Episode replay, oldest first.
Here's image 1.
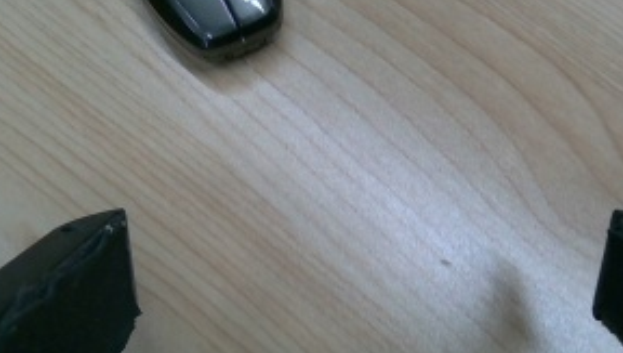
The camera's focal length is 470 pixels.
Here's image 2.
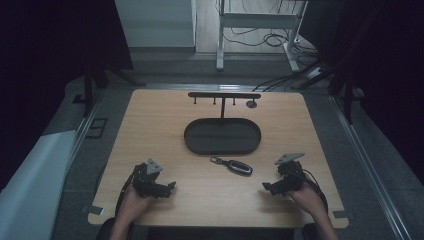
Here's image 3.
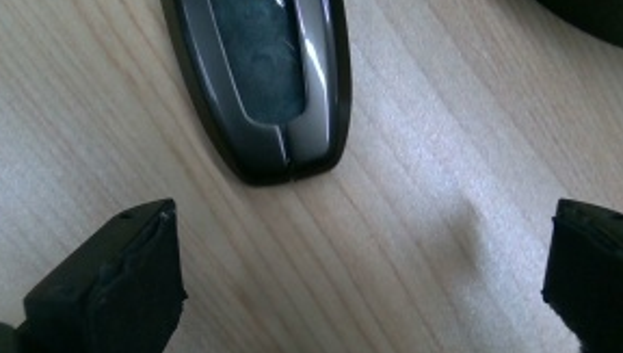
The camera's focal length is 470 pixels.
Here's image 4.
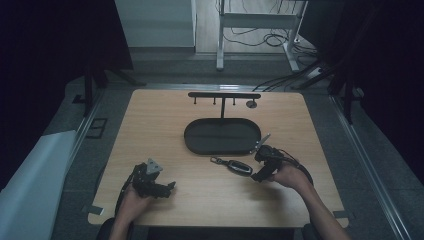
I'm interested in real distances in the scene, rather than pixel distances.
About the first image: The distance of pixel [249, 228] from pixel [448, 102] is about 6.5 centimetres.
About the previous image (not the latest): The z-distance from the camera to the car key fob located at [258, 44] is 10.6 centimetres.
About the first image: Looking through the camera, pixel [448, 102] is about 13.2 centimetres away.
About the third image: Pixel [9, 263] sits 11.9 centimetres from the camera.
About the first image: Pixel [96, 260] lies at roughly 7.2 centimetres from the camera.
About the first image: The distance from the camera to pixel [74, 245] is 7.1 centimetres.
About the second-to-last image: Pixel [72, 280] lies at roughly 6.3 centimetres from the camera.
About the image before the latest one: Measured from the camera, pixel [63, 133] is 12.1 centimetres away.
